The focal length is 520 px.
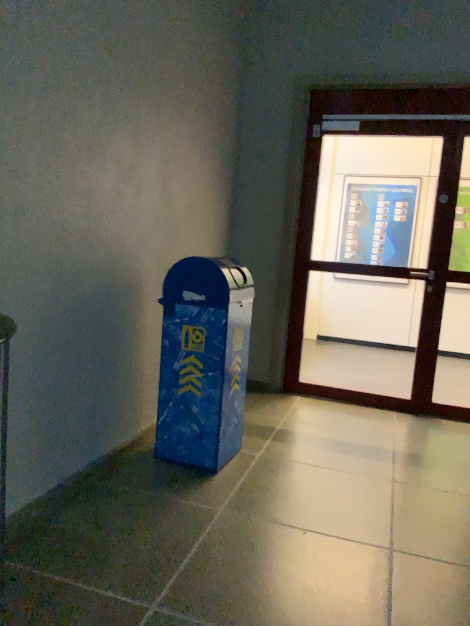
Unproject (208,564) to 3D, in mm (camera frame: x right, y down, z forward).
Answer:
(-94, 931, 1884)

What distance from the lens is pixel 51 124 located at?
2.01 metres

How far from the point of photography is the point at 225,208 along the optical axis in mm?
4020

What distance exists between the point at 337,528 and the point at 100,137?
198 cm

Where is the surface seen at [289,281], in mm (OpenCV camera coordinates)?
(433, -197, 4145)

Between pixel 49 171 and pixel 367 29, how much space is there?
114 inches

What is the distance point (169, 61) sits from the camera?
2873 millimetres

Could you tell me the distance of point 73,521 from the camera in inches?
82.4

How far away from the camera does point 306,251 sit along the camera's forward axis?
416 cm

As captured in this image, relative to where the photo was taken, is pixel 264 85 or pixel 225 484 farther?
pixel 264 85

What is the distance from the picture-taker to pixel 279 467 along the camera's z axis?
9.15ft

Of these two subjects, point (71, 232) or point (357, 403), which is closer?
point (71, 232)

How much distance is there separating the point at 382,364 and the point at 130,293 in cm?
230

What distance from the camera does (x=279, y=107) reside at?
13.3ft

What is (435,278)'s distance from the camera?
12.6 ft

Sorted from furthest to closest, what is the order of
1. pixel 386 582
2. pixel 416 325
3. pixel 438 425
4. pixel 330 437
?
pixel 416 325 > pixel 438 425 > pixel 330 437 > pixel 386 582

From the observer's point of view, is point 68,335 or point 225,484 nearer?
point 68,335

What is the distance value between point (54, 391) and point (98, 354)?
360 millimetres

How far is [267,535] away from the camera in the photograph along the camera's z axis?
2.11 metres

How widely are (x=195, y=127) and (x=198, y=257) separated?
82cm

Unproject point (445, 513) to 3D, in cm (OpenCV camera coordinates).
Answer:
(97, 95, 241)

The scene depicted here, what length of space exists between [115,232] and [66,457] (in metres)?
1.06

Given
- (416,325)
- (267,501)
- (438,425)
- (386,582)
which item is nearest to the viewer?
(386,582)
